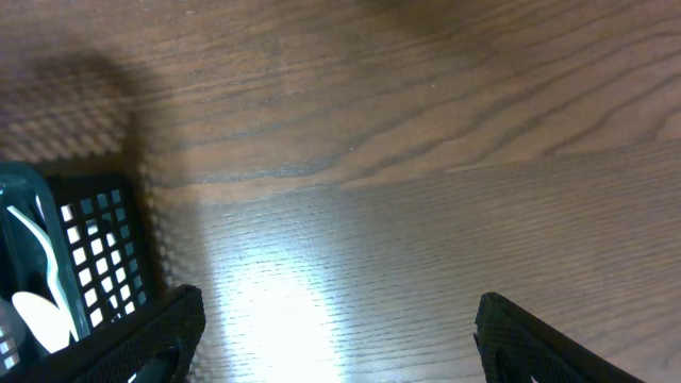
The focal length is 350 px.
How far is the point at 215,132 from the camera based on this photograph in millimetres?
243

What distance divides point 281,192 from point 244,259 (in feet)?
0.195

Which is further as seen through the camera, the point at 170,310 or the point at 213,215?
the point at 213,215

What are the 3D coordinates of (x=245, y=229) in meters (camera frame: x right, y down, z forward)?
(-0.068, 0.029, 0.255)

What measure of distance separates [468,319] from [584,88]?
18.4 cm

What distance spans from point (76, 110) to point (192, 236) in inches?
4.75

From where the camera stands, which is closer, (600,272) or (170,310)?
(170,310)

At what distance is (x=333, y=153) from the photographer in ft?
0.800

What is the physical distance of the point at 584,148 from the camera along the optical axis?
0.784ft

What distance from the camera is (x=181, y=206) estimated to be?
0.831 feet

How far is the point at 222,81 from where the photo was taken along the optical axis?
237mm

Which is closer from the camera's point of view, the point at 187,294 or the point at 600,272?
the point at 187,294

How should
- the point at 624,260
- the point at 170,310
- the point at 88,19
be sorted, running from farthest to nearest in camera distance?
1. the point at 624,260
2. the point at 88,19
3. the point at 170,310

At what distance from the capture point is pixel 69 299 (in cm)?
17.1

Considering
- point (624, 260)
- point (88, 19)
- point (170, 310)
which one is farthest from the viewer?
point (624, 260)

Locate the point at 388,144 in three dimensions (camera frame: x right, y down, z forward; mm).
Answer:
(36, -32, 242)

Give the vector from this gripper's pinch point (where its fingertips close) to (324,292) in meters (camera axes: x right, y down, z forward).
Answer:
(-0.010, 0.043, 0.168)

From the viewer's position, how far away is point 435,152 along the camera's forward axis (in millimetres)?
242

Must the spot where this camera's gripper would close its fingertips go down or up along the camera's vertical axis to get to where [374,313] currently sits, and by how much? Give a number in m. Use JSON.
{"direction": "down", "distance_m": 0.060}

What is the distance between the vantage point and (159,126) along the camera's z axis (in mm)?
243

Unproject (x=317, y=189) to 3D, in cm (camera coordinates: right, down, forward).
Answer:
(-1.4, 0.0, 24.9)

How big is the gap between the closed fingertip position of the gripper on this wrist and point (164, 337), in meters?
0.043

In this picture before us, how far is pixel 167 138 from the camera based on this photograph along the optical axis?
245mm

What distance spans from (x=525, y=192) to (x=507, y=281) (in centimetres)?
6.9

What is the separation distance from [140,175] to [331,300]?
16.9cm

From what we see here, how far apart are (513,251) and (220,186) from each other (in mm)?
220

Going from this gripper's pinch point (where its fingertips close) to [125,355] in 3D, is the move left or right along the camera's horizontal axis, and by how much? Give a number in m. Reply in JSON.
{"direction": "left", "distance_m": 0.039}
